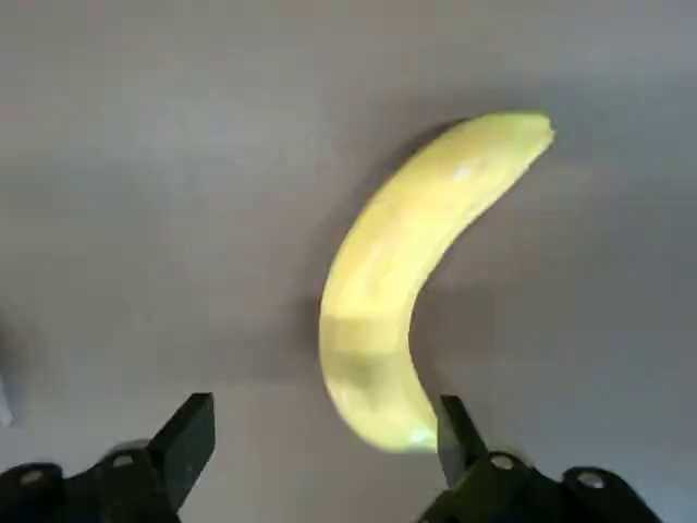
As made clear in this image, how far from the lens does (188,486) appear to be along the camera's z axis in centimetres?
12.1

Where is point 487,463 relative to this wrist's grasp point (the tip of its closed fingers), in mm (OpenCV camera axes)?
(40, -5, -58)

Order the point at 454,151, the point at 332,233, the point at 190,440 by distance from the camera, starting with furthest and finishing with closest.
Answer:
the point at 332,233 > the point at 454,151 > the point at 190,440

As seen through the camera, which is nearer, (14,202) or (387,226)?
(387,226)

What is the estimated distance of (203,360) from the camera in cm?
22.0

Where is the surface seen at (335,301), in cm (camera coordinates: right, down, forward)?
(-0.6, 1.4, 17.6)

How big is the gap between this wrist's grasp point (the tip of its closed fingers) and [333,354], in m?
0.03

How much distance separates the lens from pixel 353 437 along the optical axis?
224 millimetres

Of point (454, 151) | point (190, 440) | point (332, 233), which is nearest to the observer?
point (190, 440)

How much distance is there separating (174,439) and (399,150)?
5.31 inches

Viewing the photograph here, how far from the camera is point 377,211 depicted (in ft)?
0.54

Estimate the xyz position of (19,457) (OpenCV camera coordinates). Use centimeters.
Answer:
(-19.3, 11.1, 24.5)

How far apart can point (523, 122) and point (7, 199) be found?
238 mm

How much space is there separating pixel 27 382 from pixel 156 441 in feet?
0.59

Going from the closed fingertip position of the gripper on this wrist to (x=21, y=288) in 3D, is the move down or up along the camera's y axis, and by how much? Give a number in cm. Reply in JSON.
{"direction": "up", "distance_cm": 4.0}

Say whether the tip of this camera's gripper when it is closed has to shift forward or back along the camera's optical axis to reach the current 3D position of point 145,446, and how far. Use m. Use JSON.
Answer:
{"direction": "back", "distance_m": 0.046}

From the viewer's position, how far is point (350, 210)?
18.9 cm

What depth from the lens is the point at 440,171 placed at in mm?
155

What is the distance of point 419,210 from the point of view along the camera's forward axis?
0.16 metres

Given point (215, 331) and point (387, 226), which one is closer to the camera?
point (387, 226)

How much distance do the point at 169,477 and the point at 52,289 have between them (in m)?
0.16

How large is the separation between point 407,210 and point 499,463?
0.09m

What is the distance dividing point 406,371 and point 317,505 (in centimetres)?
11.1

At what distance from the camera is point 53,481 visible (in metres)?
0.10

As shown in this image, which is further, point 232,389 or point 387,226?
point 232,389

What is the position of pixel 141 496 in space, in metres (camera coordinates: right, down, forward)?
(-0.040, 0.044, 0.080)

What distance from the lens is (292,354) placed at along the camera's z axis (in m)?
0.21
